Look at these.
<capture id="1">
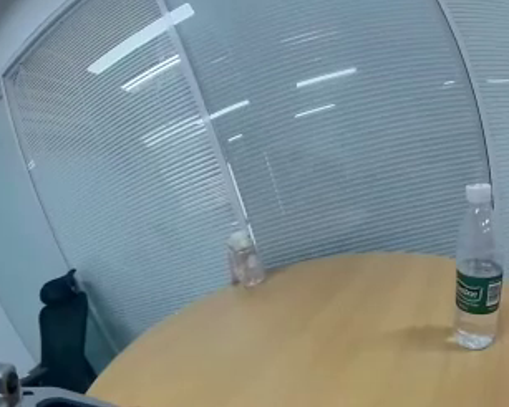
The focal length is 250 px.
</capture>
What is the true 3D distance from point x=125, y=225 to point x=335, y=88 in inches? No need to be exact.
around 41 inches
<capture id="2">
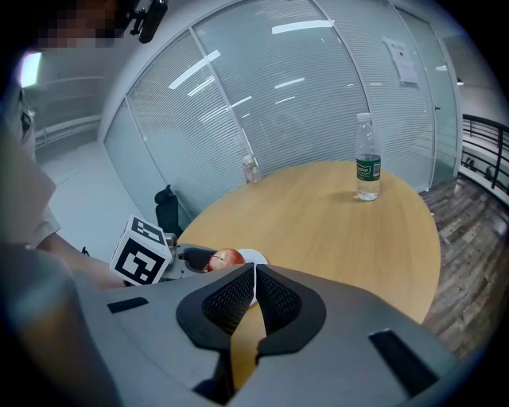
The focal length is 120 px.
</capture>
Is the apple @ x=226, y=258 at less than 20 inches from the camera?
yes
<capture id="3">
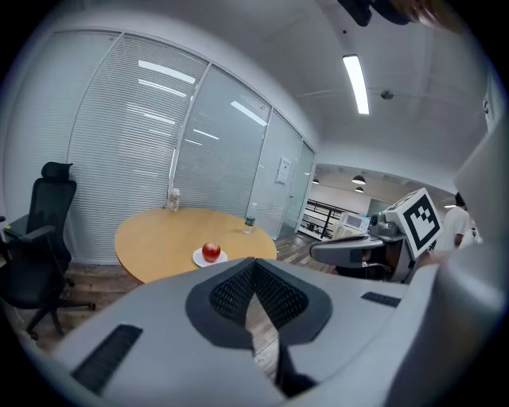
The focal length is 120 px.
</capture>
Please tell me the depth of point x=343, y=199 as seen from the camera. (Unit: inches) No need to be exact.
around 186 inches
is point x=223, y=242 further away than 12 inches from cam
yes
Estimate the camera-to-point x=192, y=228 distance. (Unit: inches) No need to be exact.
around 28 inches
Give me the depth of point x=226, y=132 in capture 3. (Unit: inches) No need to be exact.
around 49 inches
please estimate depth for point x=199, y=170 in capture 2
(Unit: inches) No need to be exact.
around 42 inches
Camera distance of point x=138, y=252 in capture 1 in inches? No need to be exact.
around 43 inches
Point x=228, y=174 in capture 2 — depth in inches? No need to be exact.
around 41 inches
